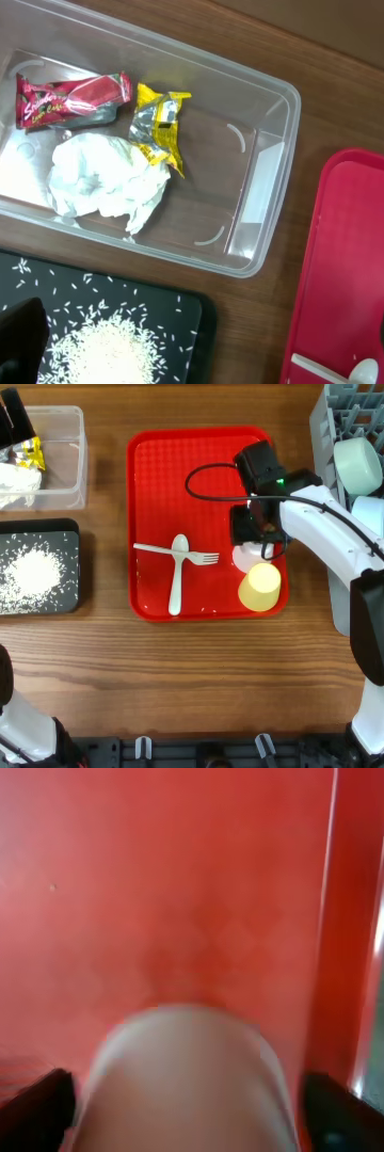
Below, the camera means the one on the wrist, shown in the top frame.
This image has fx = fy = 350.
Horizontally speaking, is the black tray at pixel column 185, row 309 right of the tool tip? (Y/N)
N.
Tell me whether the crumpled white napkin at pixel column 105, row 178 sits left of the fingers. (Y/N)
Y.
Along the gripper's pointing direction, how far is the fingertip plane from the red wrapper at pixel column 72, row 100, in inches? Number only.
11.1
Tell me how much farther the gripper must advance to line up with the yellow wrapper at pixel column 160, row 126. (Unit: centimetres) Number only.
27.6
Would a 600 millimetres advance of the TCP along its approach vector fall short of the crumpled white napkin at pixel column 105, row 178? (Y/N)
N.
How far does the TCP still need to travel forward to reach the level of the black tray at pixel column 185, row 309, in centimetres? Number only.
20.8
